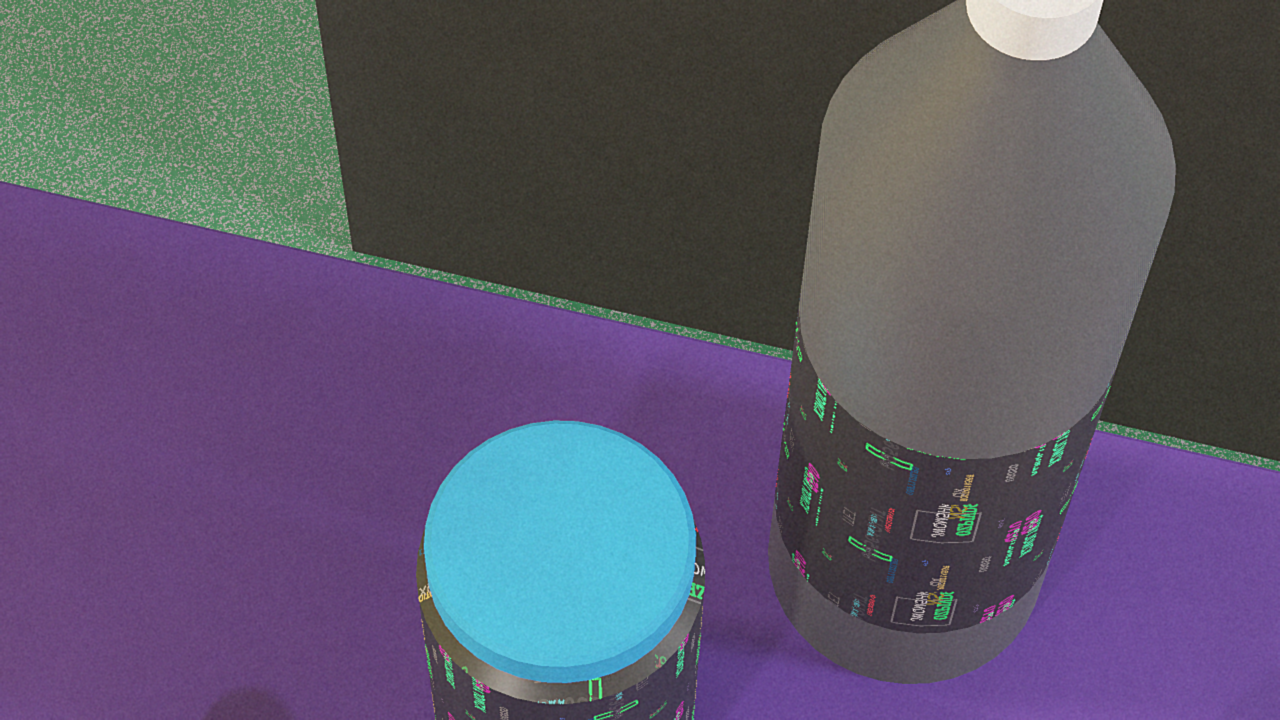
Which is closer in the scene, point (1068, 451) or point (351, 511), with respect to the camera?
point (1068, 451)

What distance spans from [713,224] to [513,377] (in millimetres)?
624

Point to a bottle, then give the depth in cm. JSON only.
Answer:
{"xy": [959, 328], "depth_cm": 66.5}

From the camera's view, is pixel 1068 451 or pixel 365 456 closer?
pixel 1068 451

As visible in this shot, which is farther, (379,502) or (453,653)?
(379,502)

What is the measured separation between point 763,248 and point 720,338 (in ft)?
0.355

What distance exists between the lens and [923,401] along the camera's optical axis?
701 mm

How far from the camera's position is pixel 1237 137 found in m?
1.334

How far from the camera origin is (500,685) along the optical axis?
73.4 centimetres

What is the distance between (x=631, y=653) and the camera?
0.725 meters

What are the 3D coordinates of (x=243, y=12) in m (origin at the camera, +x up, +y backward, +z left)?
(0.220, -1.736, 0.251)

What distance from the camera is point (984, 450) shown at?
0.719m

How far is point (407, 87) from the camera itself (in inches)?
58.30

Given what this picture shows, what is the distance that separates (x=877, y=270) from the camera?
66.3 cm

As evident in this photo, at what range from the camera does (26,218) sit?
0.938 meters

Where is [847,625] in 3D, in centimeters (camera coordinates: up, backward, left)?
(-8.1, -83.4, -6.3)

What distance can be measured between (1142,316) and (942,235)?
869 millimetres

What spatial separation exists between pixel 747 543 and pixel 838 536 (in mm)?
95
